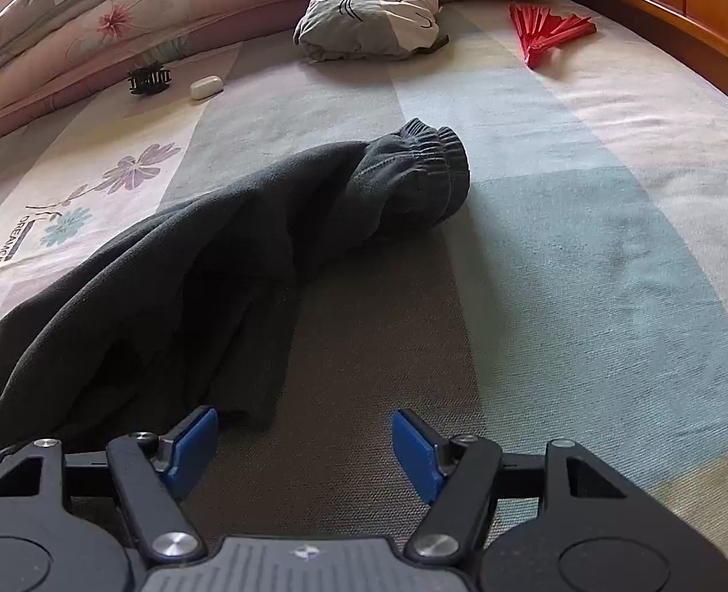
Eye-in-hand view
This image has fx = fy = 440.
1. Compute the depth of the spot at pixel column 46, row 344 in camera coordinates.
It's about 14.7 centimetres away.
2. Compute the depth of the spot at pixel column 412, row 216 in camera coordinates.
It's about 26.0 centimetres away.
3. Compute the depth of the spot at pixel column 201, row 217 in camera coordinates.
It's about 17.5 centimetres away.
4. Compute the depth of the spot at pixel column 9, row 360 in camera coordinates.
It's about 16.5 centimetres away.
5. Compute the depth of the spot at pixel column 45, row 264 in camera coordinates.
It's about 36.0 centimetres away.
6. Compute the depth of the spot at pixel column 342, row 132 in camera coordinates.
It's about 40.6 centimetres away.
